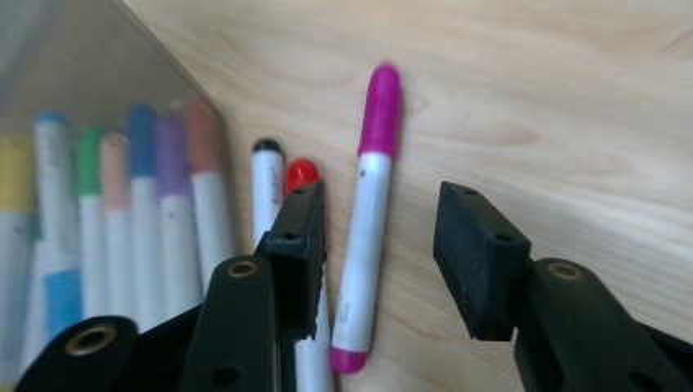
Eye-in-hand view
the magenta cap near [381, 113] grip opening: 1.6 cm
Euclidean distance the pink marker near [350, 348] to the magenta cap near [381, 113]: 9.9 cm
